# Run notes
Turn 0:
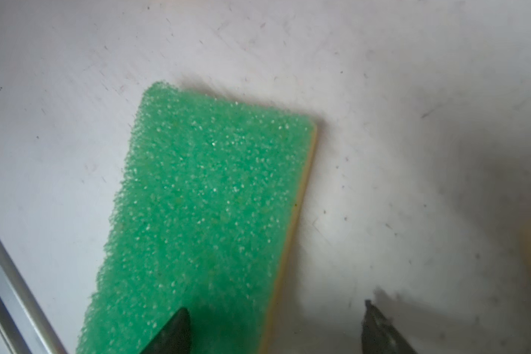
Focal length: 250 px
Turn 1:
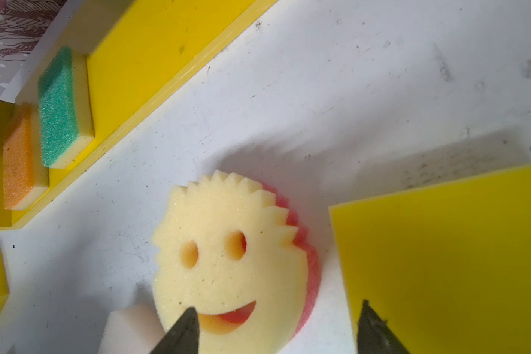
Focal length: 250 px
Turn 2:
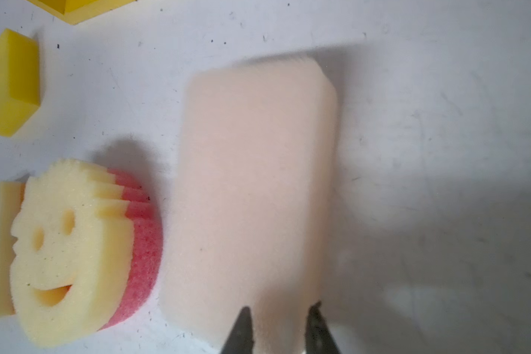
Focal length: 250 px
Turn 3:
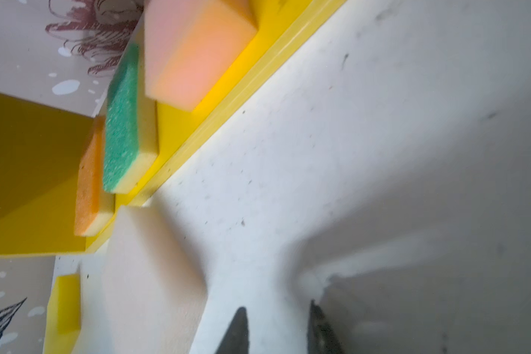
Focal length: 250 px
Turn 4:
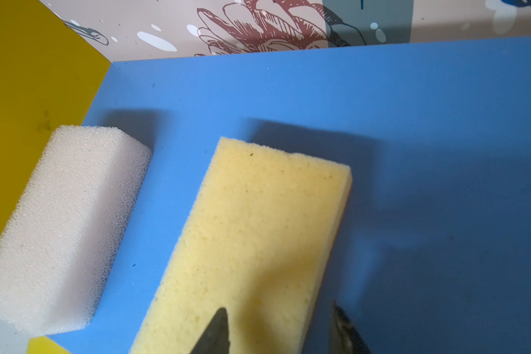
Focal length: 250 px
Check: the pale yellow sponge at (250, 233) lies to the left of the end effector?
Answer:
yes
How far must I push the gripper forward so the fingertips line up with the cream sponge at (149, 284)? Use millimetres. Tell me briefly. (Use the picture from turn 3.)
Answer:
Around 47 millimeters forward.
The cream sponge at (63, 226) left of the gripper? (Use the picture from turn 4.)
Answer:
yes
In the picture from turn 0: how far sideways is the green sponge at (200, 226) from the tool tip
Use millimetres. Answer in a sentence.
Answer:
I'd say 28 millimeters left.
